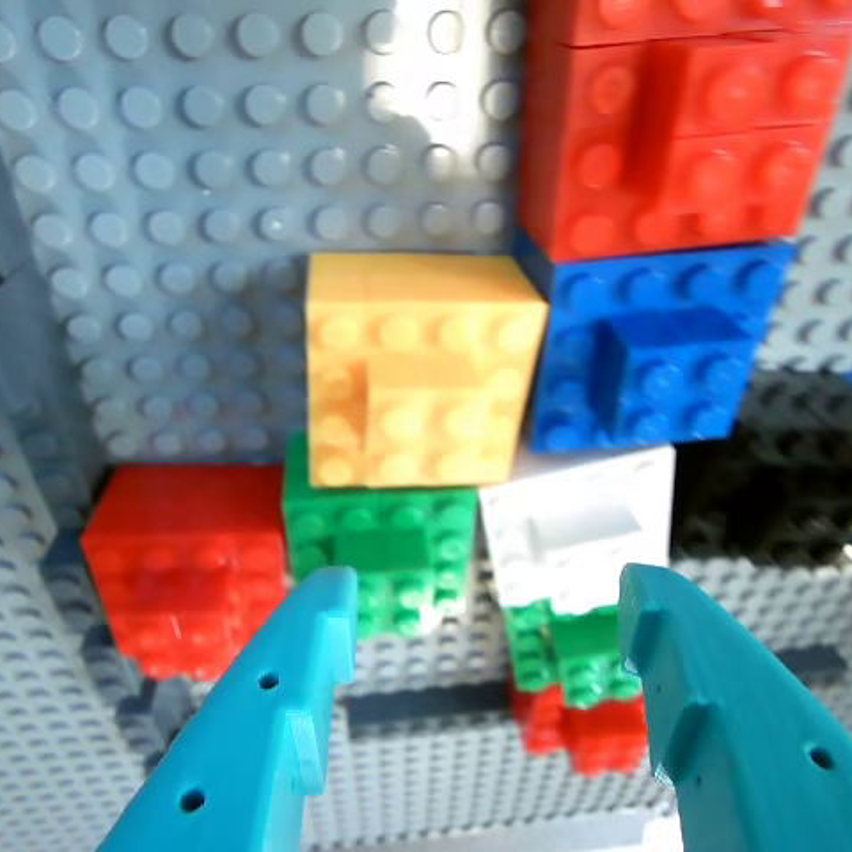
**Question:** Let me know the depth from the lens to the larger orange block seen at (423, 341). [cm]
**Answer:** 7.8

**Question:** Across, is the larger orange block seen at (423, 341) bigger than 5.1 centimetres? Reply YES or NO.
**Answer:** NO

